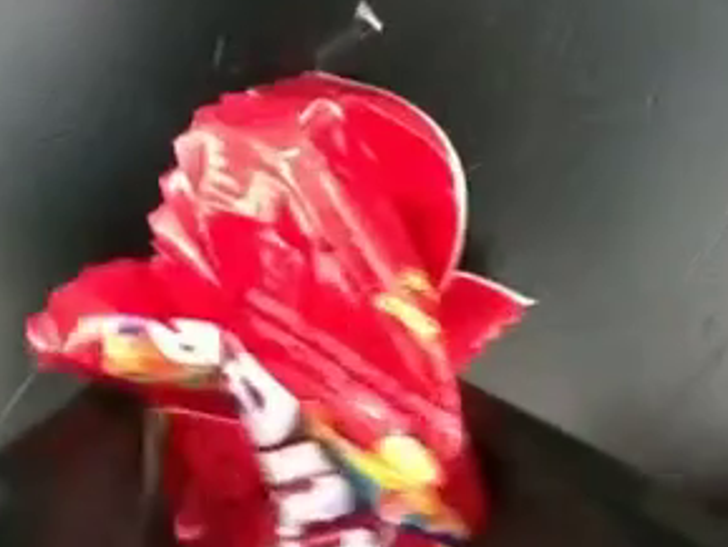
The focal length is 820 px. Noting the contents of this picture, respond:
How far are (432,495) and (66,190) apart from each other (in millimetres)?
53

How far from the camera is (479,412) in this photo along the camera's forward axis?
3.71 inches

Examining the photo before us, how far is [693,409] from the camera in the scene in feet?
0.413

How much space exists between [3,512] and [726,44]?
0.091 m

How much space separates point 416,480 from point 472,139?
0.043 meters

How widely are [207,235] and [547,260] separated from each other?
49 mm

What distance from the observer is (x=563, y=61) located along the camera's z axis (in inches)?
3.85

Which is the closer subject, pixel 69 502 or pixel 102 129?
pixel 69 502

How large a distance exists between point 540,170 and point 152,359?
0.053 meters

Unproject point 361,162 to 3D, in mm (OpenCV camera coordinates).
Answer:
(-1, -11, 83)

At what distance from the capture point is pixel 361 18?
3.61 inches

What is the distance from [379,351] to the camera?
7.7cm

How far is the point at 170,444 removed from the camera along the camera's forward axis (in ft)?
0.281

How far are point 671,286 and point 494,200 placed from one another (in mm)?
28

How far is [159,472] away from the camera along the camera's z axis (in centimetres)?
8.7

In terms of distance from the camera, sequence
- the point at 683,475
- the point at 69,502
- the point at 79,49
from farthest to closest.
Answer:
the point at 683,475 > the point at 79,49 > the point at 69,502

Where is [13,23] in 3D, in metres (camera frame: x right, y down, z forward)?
(-0.038, -0.027, 0.083)

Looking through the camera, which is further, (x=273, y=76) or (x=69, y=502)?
(x=273, y=76)

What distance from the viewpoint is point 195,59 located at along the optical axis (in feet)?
0.293

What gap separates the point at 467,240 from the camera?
106mm

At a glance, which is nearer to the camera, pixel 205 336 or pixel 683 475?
pixel 205 336

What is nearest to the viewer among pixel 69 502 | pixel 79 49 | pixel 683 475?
pixel 69 502

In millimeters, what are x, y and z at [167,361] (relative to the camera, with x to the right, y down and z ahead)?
(-19, 9, 78)
